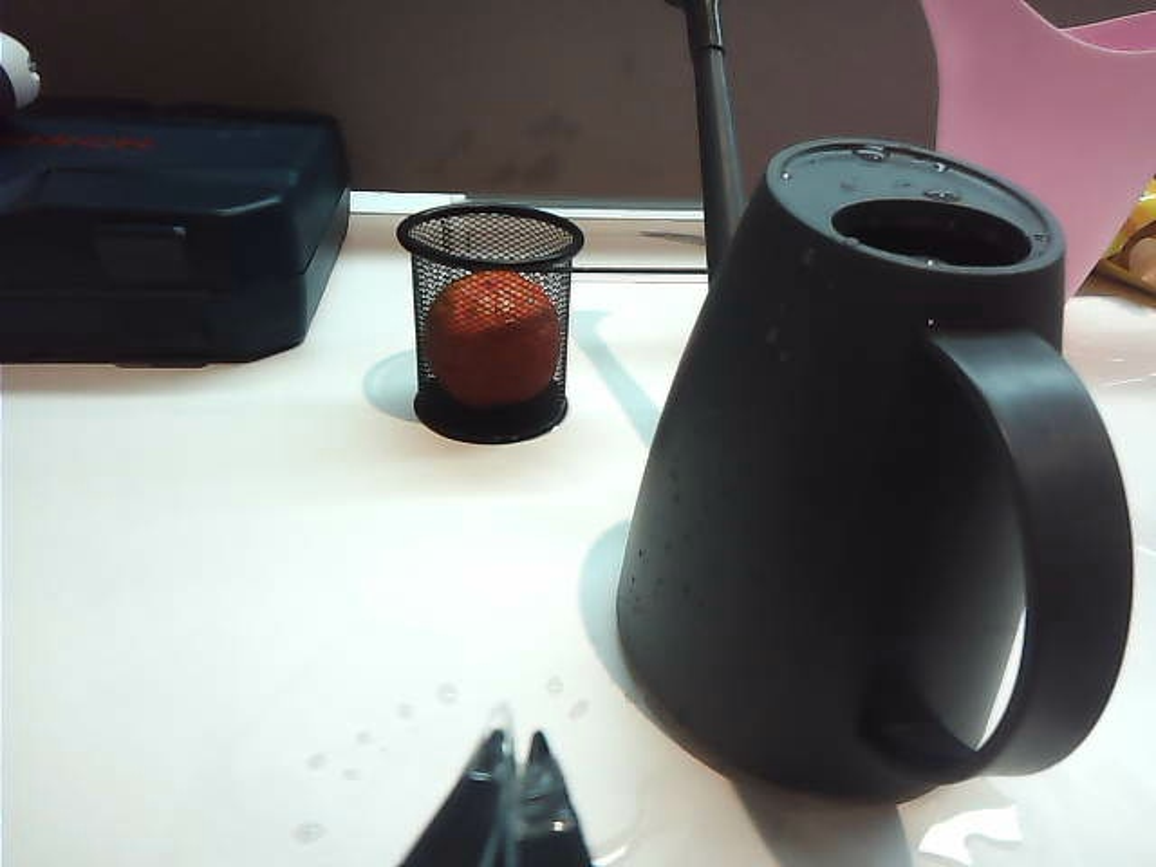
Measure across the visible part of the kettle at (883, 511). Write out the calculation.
True size: about 19.7 cm
Opposite edges: (852, 797), (923, 149)
Size in the image = sqrt((923 - 852)^2 + (797 - 149)^2) = 652 px
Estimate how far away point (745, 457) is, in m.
0.22
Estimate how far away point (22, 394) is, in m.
0.43
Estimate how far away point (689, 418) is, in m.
0.24
